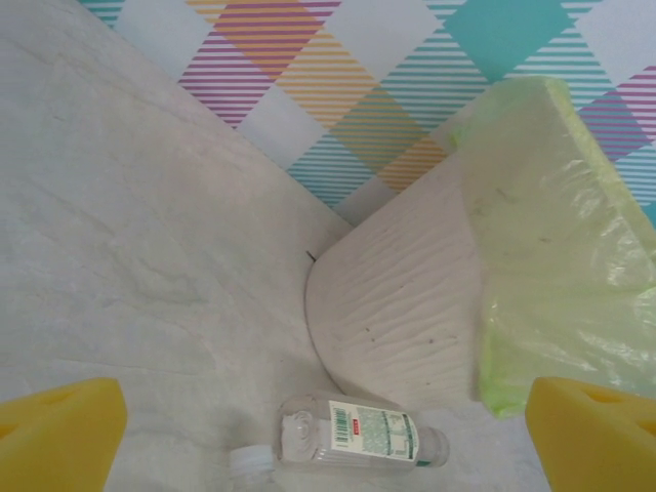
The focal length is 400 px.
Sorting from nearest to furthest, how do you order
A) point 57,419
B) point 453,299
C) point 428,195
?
point 57,419 < point 453,299 < point 428,195

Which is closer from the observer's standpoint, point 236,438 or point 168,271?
point 236,438

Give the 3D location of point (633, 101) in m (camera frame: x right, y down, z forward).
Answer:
(0.333, -0.155, 0.425)

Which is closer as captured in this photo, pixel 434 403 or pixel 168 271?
pixel 168 271

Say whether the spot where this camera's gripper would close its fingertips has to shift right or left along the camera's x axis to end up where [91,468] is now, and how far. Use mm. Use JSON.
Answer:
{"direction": "left", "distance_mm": 48}

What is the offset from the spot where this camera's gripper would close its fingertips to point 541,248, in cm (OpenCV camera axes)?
(14.3, -3.4, 16.9)

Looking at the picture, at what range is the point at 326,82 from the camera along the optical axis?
0.47m

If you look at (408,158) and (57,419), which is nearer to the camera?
(57,419)

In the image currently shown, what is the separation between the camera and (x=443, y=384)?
1.169ft

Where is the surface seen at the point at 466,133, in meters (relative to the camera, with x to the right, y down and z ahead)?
(0.126, -0.099, 0.350)

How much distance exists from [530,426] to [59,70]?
1.518 ft

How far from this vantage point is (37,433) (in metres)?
0.07

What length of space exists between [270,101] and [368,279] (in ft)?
0.86

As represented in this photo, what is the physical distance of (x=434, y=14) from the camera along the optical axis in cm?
40.2

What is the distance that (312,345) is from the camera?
1.418 feet

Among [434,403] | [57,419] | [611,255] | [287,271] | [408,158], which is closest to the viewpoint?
[57,419]

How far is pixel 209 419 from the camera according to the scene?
322mm

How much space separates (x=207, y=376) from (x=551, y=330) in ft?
0.87

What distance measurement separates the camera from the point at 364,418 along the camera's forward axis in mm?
346

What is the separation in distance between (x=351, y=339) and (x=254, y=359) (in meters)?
0.09

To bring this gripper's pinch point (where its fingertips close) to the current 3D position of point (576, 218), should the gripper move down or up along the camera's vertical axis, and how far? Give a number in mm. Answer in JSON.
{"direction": "up", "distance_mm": 53}

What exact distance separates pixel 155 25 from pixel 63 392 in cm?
48.4

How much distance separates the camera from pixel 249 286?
412 mm

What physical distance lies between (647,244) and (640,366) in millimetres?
236

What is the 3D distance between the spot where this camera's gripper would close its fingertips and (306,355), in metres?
0.34

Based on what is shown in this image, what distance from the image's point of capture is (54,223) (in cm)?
31.1

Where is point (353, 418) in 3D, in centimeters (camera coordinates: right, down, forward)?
(2.6, 14.3, 33.5)
